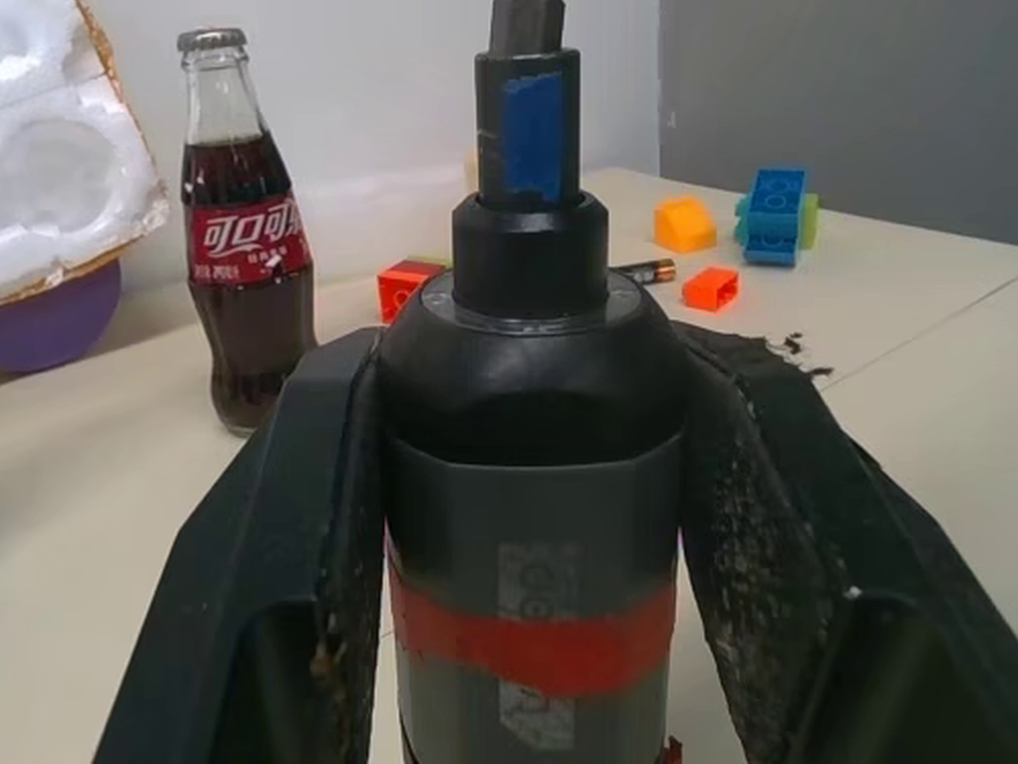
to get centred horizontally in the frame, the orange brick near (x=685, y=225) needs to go left.
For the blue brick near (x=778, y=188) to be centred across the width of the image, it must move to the left.
